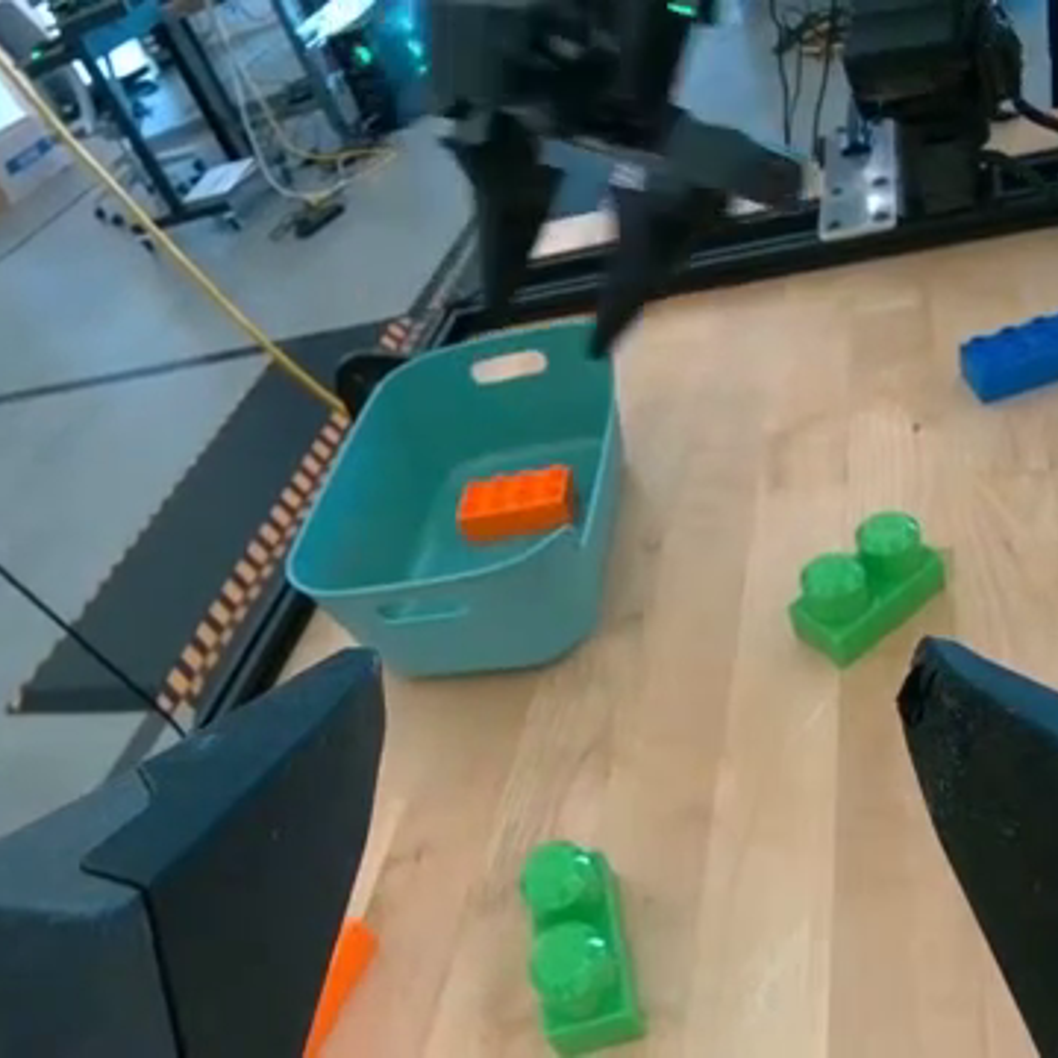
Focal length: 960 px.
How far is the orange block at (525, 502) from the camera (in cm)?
56.6
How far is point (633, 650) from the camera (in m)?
0.452
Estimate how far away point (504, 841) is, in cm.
39.6
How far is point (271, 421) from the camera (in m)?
2.780
